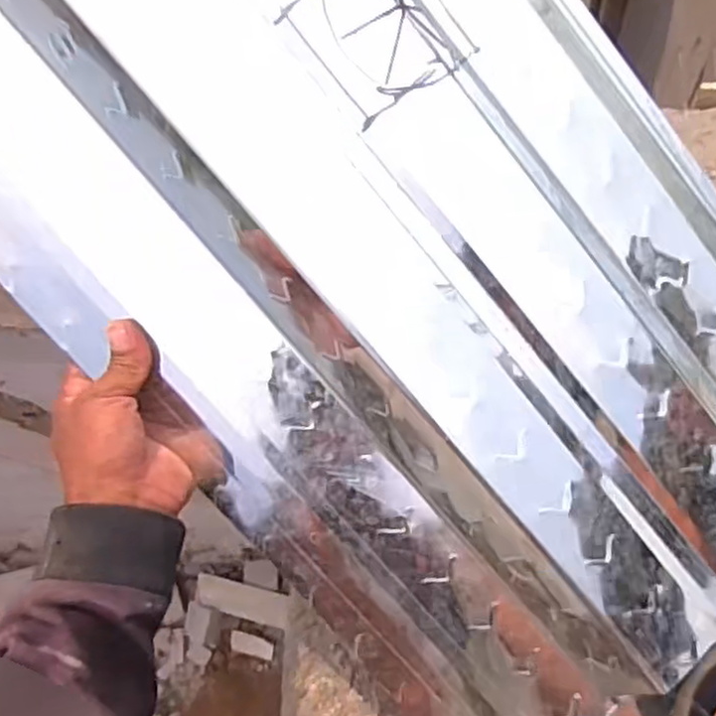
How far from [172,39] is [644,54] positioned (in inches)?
76.28

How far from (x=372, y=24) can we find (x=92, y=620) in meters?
0.346

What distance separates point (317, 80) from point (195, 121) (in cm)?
7.0

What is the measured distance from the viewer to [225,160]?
1.361 feet

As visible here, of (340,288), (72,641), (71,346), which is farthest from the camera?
(71,346)

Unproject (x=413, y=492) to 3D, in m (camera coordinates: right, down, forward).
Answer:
(0.039, 0.088, 0.465)

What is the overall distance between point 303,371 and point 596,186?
0.749 feet

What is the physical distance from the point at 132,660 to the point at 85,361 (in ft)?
0.582

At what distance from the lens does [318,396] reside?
1.512ft

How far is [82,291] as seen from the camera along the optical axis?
0.458m

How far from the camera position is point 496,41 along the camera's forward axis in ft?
1.519

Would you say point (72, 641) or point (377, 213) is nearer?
point (72, 641)

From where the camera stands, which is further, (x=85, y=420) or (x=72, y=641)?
(x=85, y=420)

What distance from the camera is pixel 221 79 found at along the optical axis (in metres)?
0.417

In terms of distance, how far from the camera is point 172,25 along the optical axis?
0.416 metres

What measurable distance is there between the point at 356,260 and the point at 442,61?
0.406 feet

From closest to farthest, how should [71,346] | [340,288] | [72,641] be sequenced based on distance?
[72,641] → [340,288] → [71,346]

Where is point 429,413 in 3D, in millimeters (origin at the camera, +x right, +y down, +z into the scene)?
(44, 33, 420)

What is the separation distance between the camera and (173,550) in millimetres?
423

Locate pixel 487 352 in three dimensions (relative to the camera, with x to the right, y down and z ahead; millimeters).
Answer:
(79, -3, 424)

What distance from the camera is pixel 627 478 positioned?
0.428m

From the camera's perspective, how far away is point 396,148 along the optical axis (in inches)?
16.53
